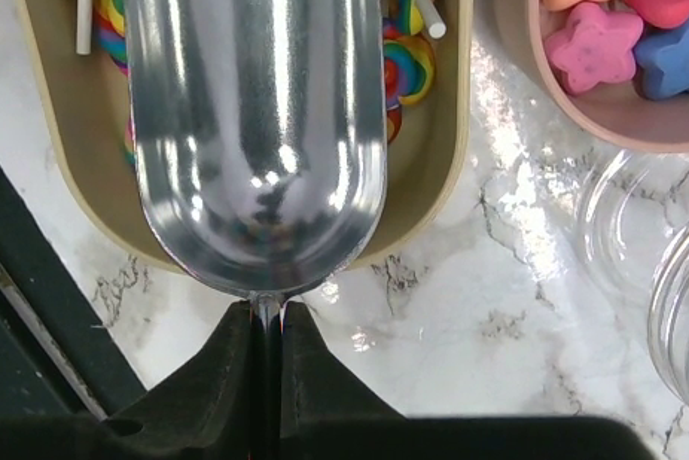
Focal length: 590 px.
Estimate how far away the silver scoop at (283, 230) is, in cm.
13.3
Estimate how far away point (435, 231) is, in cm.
19.7
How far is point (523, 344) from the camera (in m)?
0.22
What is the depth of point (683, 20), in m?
0.14
